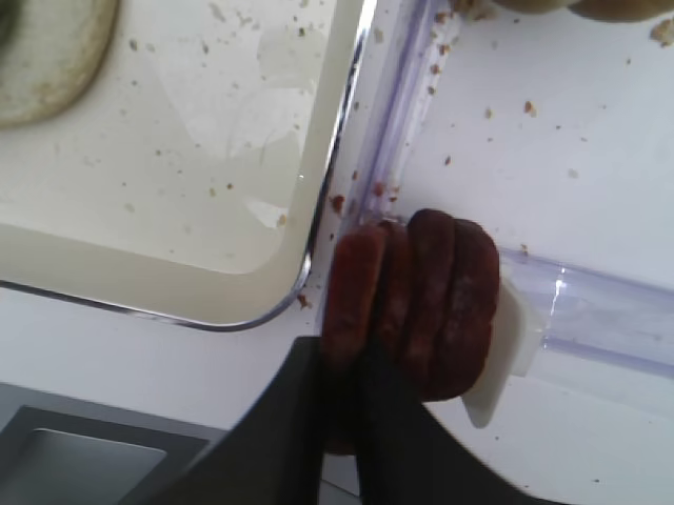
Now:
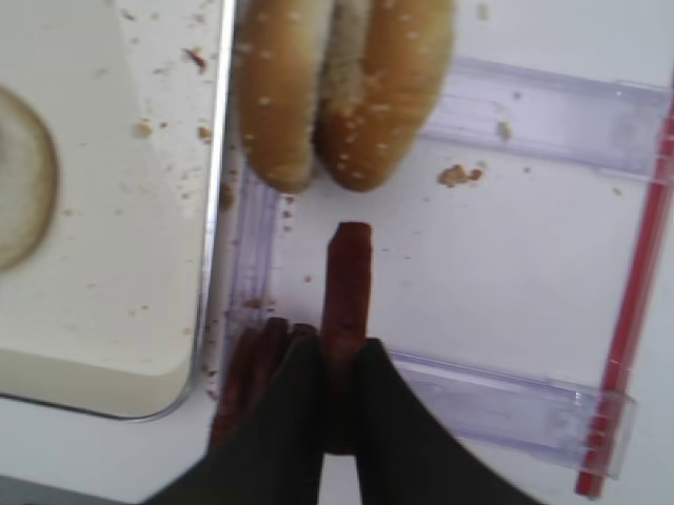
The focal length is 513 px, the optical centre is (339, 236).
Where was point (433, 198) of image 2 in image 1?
[636, 59]
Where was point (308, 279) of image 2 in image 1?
[446, 160]
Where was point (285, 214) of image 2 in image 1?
[434, 68]
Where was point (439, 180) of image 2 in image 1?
[651, 34]
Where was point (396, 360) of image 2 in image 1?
[546, 270]
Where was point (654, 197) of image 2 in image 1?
out of view
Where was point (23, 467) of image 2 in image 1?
[64, 376]
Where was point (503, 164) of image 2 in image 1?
out of view
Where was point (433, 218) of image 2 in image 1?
[630, 87]
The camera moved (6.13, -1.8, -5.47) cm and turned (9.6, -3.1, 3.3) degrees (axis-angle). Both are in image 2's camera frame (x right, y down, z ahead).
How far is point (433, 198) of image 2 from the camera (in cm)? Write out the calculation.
Same point in image 1: (636, 59)
Lens distortion: small
With the camera's turn undone = (636, 59) rotated by (-9.6, 3.1, -3.3) degrees = (651, 130)
Disparity in x = 651 - 433 = 218 px
Pixels from centre = 651 - 339 = 312 px
Depth = (focal length * move right - pixels from centre * move ahead) / disparity = (513 * 6.13 - 312 * (-5.47)) / 218 = (3144.69 - (-1706.64)) / 218 = 4851.33 / 218 = 22.3 cm
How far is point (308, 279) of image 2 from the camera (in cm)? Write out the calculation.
Same point in image 1: (446, 160)
Lens distortion: small
With the camera's turn undone = (446, 160) rotated by (-9.6, 3.1, -3.3) degrees = (472, 239)
Disparity in x = 472 - 308 = 164 px
Pixels from centre = 472 - 339 = 133 px
Depth = (focal length * move right - pixels from centre * move ahead) / disparity = (513 * 6.13 - 133 * (-5.47)) / 164 = (3144.69 - (-727.51)) / 164 = 3872.2 / 164 = 23.6 cm
